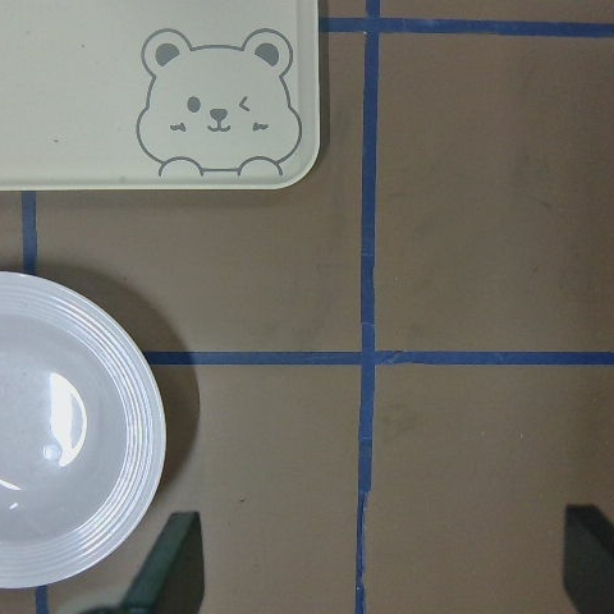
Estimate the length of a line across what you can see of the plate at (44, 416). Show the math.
Real size ≈ 21.7 cm
Opposite edges: (44, 279), (44, 583)
Size in pixels = 583 - 279 = 304 px
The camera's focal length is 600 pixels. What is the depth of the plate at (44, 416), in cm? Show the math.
Distance = focal length · real size / size in pixels = 600 · 21.7 / 304 = 42.8 cm
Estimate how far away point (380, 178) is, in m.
0.430
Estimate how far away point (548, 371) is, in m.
0.447
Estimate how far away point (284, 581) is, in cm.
45.6
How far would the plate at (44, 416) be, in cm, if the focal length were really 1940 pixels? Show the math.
Distance = focal length · real size / size in pixels = 1940 · 21.7 / 304 = 138.5 cm
